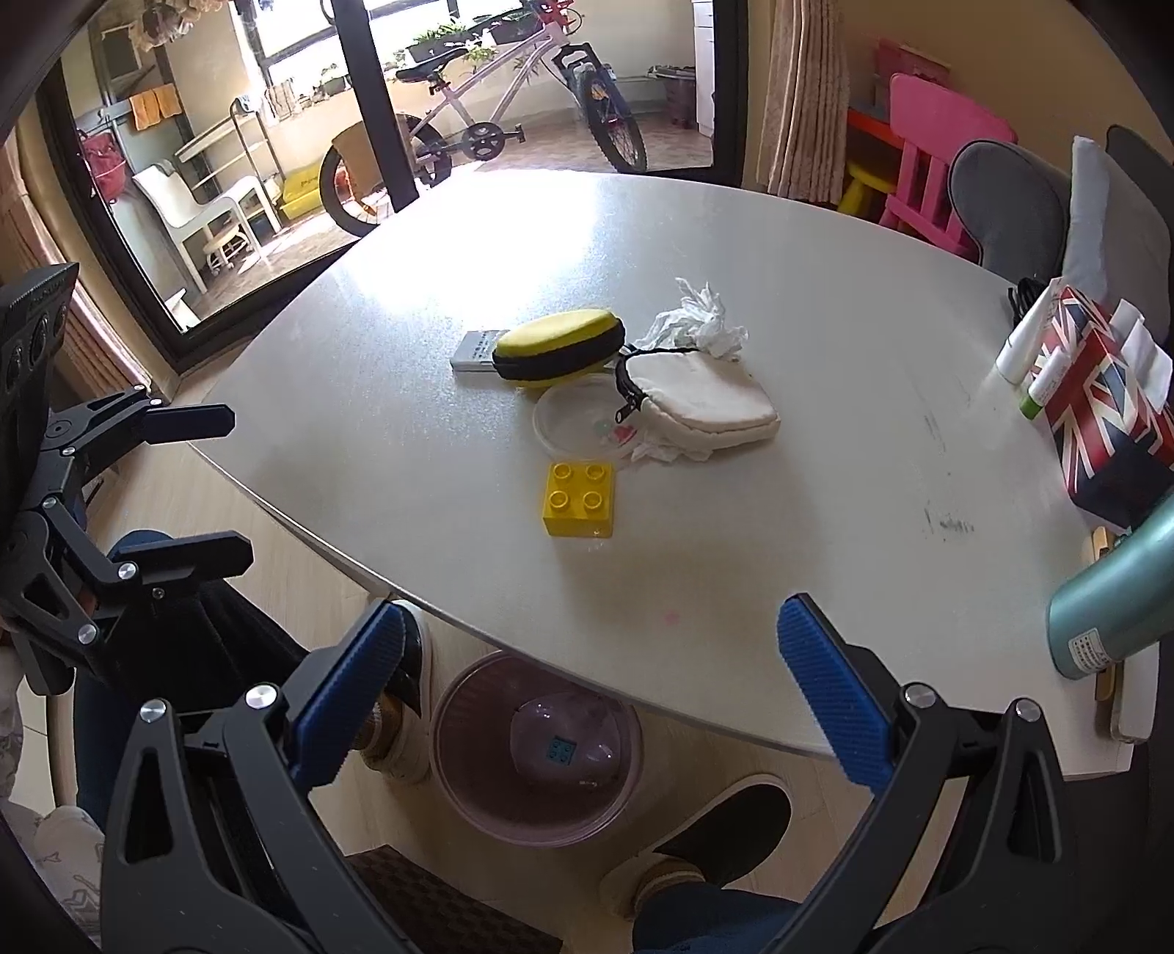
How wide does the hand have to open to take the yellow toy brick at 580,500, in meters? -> Approximately 0.033 m.
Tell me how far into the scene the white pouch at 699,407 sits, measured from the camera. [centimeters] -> Its depth is about 21.3 cm.
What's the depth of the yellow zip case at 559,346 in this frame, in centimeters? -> Roughly 23.0 cm from the viewpoint.
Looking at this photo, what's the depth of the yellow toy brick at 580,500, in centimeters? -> Looks like 21.4 cm.
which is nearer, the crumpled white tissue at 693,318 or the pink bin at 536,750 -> Going with the crumpled white tissue.
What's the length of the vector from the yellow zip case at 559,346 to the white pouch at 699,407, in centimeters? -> Estimated: 7.9 cm.
